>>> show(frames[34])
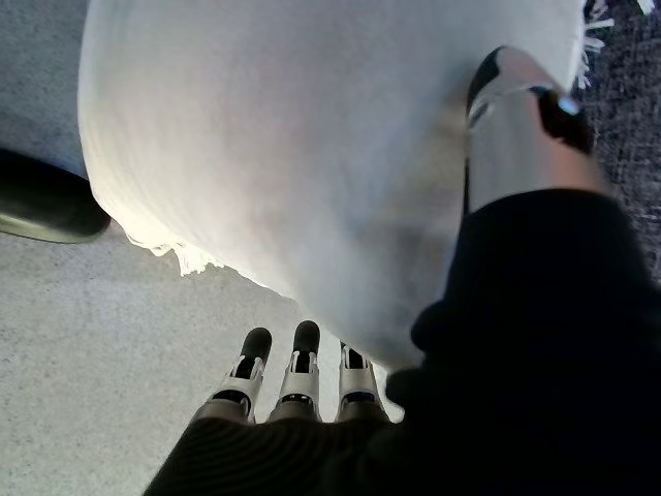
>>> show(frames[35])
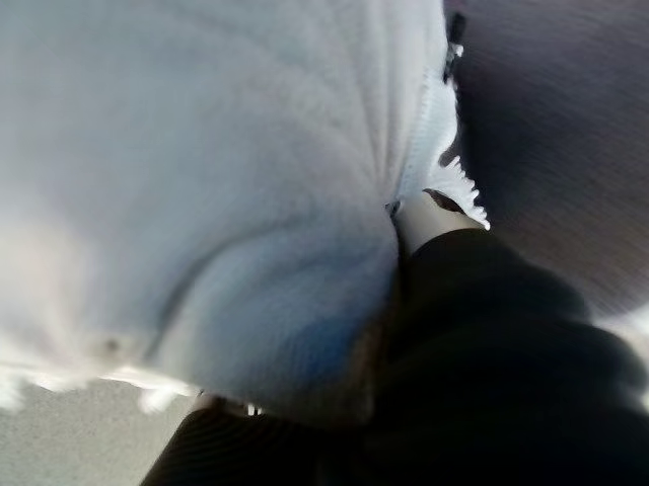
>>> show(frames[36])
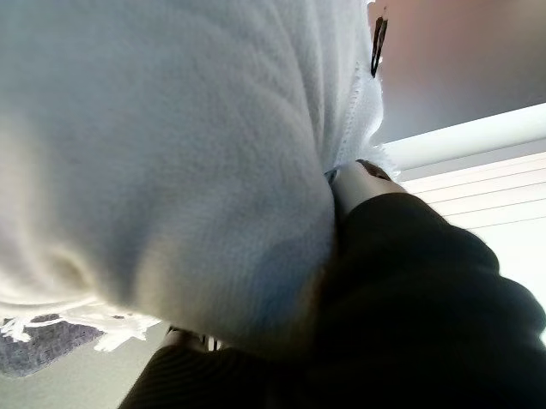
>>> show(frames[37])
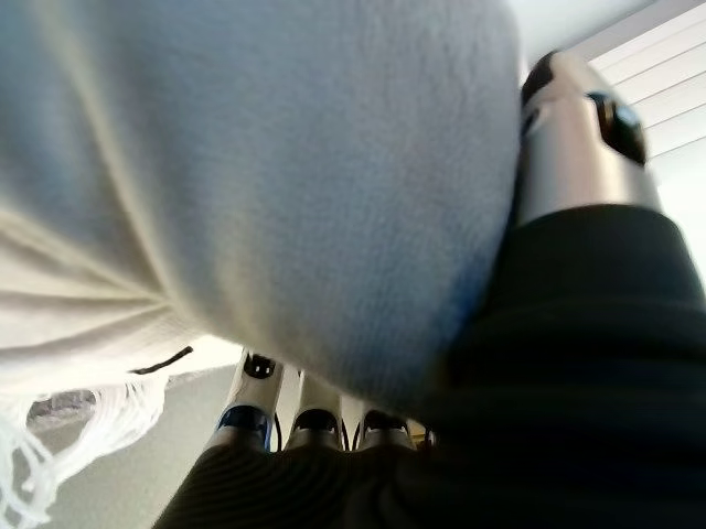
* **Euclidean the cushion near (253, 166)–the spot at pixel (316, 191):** 0.4 inches
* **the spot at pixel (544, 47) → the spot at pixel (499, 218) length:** 42.2 inches
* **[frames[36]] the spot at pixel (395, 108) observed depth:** 35.6 inches
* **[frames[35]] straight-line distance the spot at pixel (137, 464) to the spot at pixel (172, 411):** 3.2 inches
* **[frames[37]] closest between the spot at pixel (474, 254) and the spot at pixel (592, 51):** The spot at pixel (474, 254)
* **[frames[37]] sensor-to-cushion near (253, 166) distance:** 2.2 inches
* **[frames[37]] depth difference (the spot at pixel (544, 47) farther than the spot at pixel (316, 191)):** 31.3 inches
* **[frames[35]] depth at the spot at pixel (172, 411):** 20.8 inches
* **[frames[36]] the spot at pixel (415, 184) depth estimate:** 55.1 inches
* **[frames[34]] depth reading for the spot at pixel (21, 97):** 10.2 inches
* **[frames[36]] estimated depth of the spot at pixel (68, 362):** 26.3 inches
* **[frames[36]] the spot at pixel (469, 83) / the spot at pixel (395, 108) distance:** 8.9 inches
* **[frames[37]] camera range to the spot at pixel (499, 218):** 2.3 inches
